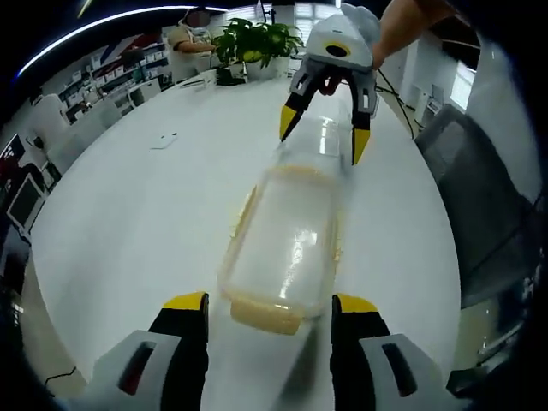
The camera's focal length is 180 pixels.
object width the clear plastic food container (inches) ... 4.5
